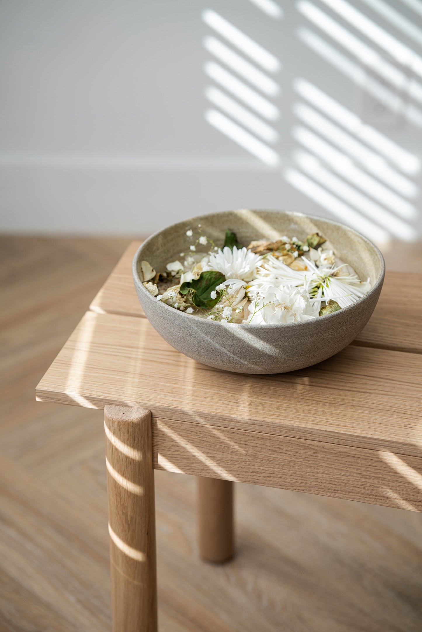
Q: Before I do anything, I need to know how wide the bench leg near (215, 519) is.
A: About 5 cm
Q: Compute the depth of the white chrysanthemum near (311, 281) in camera coordinates.
A: About 104 cm
Q: Longest dimension, the white flower near (283, 306) vs the grey speckled bowl near (260, 337): which is greater?
A: The grey speckled bowl
